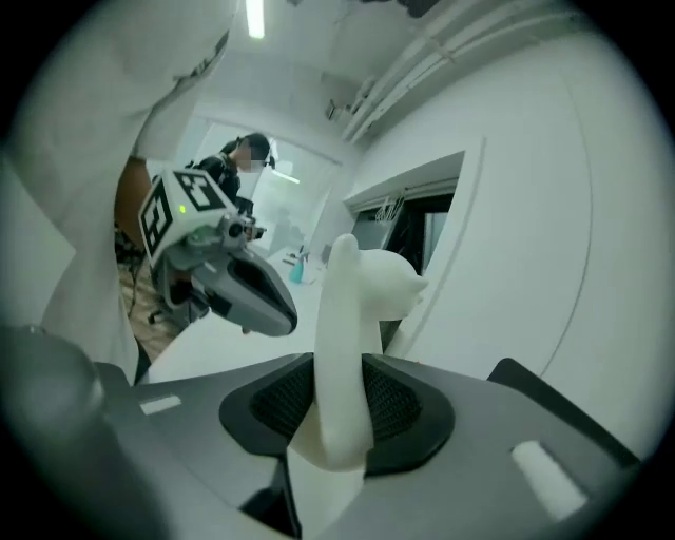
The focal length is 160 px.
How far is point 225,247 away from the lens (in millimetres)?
147

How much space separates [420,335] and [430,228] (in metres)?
1.055

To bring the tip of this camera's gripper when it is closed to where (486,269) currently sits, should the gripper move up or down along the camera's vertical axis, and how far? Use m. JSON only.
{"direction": "up", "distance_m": 0.067}

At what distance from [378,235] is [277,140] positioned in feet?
7.321

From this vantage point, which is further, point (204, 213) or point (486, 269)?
point (486, 269)

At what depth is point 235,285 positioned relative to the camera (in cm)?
12.8

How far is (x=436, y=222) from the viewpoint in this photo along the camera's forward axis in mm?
1219

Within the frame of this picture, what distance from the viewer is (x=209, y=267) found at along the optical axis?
12.2 cm

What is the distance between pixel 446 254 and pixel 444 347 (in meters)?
0.362

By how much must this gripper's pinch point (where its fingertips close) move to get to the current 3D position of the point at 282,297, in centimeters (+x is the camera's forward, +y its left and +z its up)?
(5.0, 4.9, 2.8)

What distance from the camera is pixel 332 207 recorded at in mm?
2427

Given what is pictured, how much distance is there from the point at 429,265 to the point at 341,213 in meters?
2.072

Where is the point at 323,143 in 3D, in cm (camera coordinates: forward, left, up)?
(215.5, 23.0, 207.8)

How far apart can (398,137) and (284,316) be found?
77.63 inches

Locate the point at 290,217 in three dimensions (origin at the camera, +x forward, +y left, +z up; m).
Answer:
(2.393, 0.740, 0.878)

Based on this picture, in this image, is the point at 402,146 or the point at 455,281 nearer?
the point at 455,281

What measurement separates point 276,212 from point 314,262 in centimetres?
117.8

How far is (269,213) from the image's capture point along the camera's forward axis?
7.620 feet

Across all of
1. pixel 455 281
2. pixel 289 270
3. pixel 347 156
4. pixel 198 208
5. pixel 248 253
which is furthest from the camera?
pixel 347 156

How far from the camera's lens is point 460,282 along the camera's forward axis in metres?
0.512

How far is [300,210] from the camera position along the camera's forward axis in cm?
238.9

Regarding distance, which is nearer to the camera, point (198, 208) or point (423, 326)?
point (198, 208)

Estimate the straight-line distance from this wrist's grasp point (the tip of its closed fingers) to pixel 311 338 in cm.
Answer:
43.3

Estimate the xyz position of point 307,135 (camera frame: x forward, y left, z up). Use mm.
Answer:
(2078, 483, 2211)

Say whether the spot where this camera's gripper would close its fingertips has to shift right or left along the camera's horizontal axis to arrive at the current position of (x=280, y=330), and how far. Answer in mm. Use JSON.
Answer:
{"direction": "left", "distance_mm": 46}

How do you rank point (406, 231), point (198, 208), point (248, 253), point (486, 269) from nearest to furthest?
1. point (198, 208)
2. point (248, 253)
3. point (486, 269)
4. point (406, 231)

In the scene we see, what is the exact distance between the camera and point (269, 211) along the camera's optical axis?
231.5 centimetres
